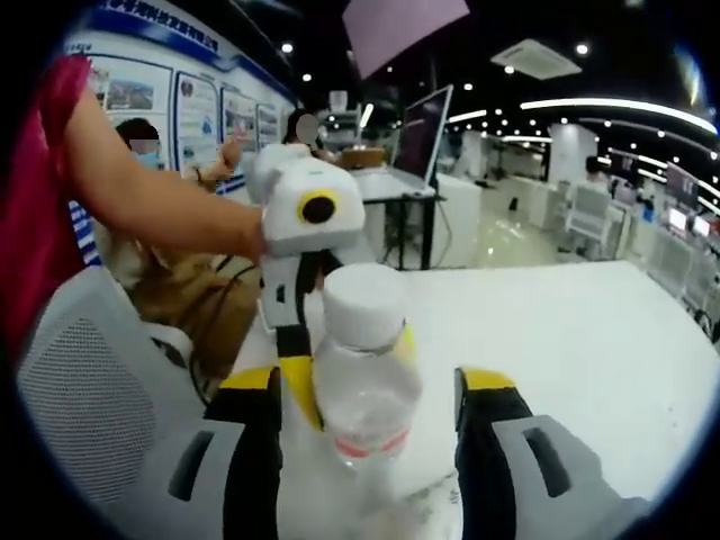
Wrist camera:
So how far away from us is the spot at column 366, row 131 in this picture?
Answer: 4.086 m
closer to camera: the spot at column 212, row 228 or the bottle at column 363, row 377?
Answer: the bottle at column 363, row 377
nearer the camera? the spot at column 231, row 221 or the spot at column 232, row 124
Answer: the spot at column 231, row 221
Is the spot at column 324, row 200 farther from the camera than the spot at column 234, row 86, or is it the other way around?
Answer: the spot at column 234, row 86
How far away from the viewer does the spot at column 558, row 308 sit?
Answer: 0.324 m
